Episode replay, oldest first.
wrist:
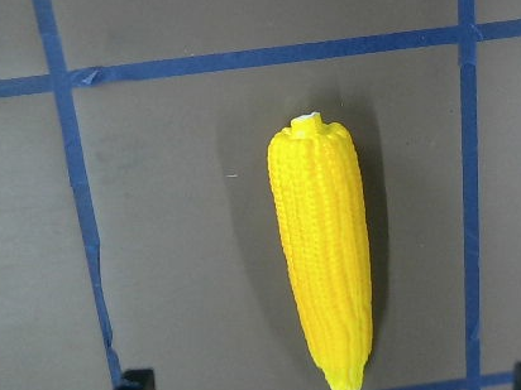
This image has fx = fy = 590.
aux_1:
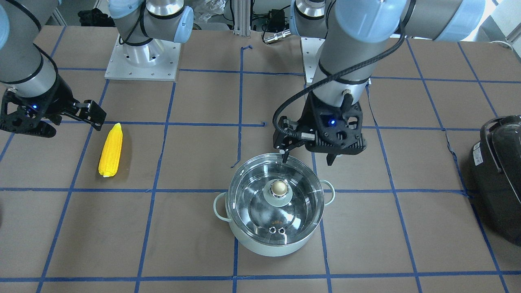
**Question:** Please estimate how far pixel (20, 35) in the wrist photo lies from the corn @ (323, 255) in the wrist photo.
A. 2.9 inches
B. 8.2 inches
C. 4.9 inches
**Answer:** B.

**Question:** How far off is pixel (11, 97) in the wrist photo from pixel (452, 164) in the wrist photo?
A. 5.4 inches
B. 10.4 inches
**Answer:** B.

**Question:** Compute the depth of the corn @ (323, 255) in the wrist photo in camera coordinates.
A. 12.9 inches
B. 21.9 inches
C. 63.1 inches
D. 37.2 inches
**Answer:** A.

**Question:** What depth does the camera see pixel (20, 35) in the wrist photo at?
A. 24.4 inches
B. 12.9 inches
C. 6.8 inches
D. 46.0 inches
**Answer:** B.

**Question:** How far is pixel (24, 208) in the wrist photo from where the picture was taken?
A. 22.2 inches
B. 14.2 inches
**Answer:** B.

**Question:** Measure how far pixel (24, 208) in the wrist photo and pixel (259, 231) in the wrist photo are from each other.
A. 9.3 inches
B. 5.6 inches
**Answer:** B.

